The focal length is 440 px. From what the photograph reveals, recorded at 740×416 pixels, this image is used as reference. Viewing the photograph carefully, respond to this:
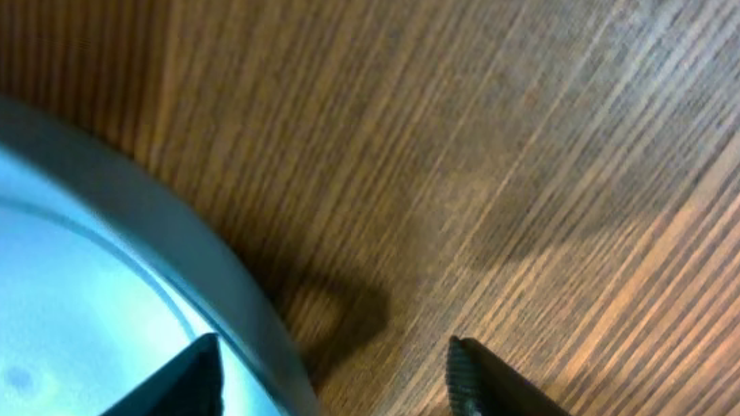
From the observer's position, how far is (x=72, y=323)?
124 mm

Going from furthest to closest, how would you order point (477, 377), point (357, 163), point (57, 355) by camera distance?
1. point (57, 355)
2. point (357, 163)
3. point (477, 377)

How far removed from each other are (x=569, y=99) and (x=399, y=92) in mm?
38

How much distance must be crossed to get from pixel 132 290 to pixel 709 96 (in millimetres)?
148

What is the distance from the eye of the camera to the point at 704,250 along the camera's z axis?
0.113 m

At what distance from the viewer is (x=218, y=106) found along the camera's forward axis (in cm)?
9.9

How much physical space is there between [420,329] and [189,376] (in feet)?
0.217

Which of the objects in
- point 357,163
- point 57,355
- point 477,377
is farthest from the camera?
point 57,355

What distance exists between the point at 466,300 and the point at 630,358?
0.164ft

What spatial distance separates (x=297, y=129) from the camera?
0.331ft

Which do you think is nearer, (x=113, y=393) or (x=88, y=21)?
(x=88, y=21)

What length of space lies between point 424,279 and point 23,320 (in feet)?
0.387

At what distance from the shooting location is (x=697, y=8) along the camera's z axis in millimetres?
92

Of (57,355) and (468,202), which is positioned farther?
(57,355)

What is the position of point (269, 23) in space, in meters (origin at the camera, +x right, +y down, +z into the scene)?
(-0.022, -0.040, 0.092)

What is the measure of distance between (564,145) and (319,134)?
56 millimetres

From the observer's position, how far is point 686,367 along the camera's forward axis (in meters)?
0.126

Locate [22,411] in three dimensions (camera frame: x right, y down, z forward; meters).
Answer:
(-0.112, 0.066, 0.137)

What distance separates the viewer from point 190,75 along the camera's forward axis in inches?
3.79

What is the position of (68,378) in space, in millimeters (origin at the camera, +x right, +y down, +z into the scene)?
(-93, 52, 131)

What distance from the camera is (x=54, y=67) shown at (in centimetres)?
9.5

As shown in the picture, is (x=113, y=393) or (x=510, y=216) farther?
(x=113, y=393)

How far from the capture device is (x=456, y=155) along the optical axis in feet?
0.339
